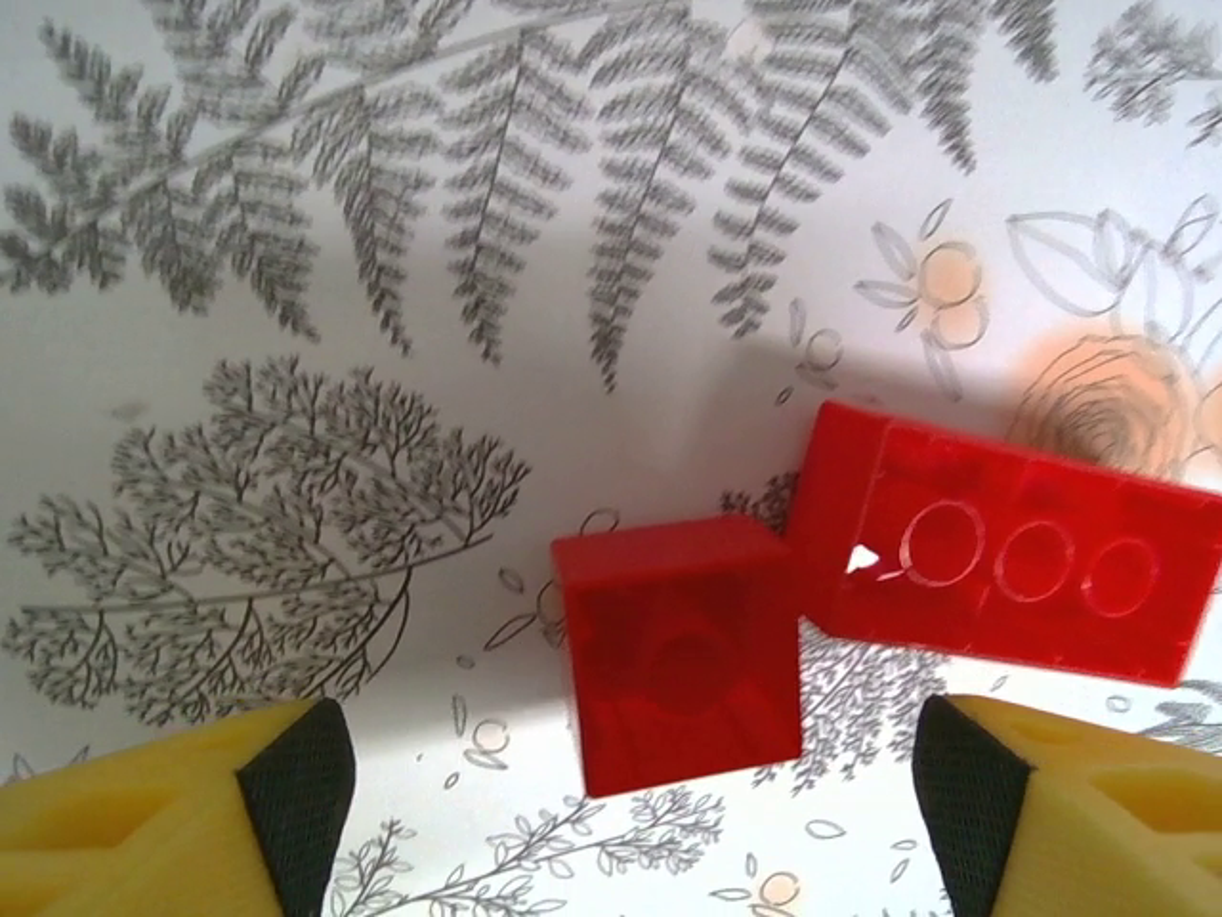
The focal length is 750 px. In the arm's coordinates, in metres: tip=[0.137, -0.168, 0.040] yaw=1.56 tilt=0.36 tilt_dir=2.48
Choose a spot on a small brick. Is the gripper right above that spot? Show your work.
Small brick: at (678, 650)
Where the gripper would land: (620, 706)
Error right in the image ≈ 0.008 m
Error up in the image ≈ 0.007 m
Image right, in the arm's axes = (cos(yaw), sin(yaw)) = (cos(1.56), sin(1.56)) = (0.011, 1.000)
Image up, in the arm's axes = (-sin(yaw), cos(yaw)) = (-1.000, 0.011)
Move = error right × image right + error up × image up = 0.008 × (0.011, 1.000) + 0.007 × (-1.000, 0.011) = (-0.007, 0.008) m
Target = tip + move = (0.137, -0.168) + (-0.007, 0.008) = (0.130, -0.160) m
Length of the move = √((-0.007)² + 0.008²) = 0.011 m
Lined up (within 0.02 m)? 0.011 < 0.02, so yes
